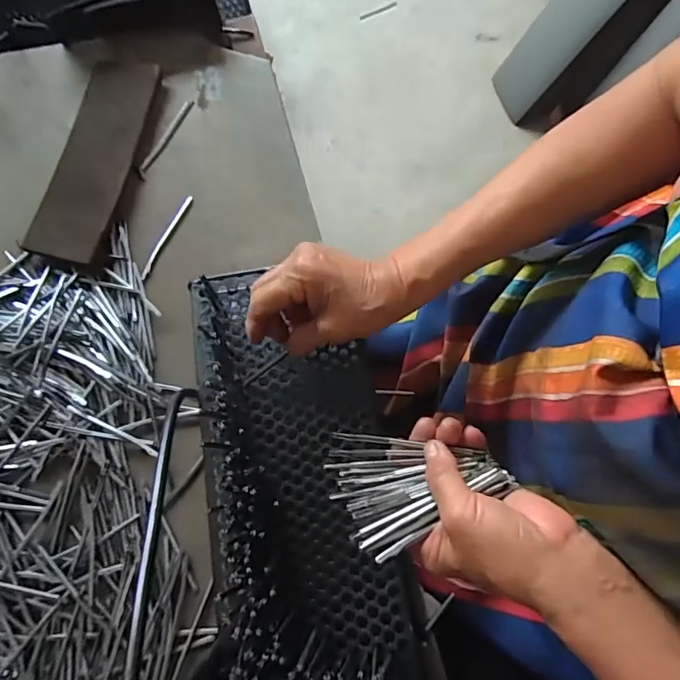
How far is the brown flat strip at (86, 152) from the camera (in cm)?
54.3
